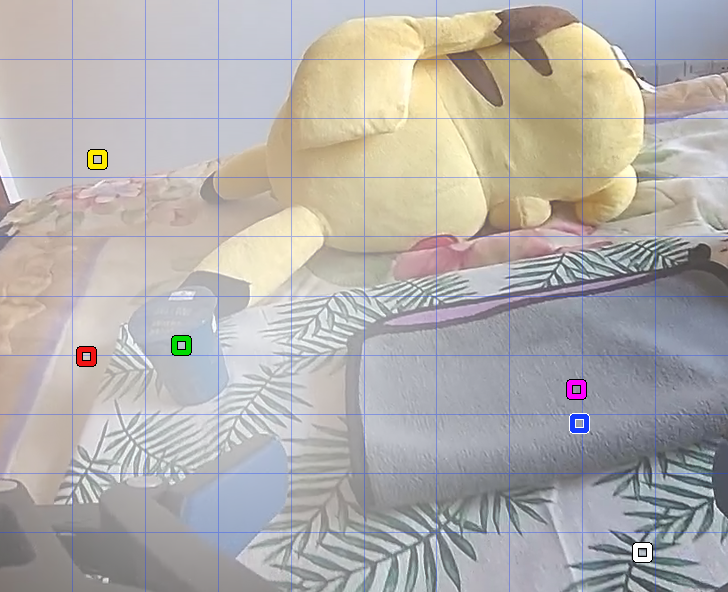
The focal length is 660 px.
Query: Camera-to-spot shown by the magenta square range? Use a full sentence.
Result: The spot shown by the magenta square appears at a camera distance of 39.8 cm.
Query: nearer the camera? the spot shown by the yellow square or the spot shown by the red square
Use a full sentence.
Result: Between the spot shown by the yellow square and the spot shown by the red square, the lens is nearest to the spot shown by the red square.
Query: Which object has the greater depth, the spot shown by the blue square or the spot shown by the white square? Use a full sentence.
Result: Of the pair the spot shown by the blue square and the spot shown by the white square, the one farther out is the spot shown by the blue square.
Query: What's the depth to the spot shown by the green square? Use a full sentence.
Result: The spot shown by the green square appears at a camera distance of 44.4 cm.
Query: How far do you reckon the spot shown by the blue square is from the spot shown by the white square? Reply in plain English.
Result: Straight-line distance, the spot shown by the blue square to the spot shown by the white square: 8.8 cm.
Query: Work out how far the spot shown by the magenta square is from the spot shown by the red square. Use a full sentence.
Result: The spot shown by the red square lies at a distance from the spot shown by the magenta square of about 42.6 cm.
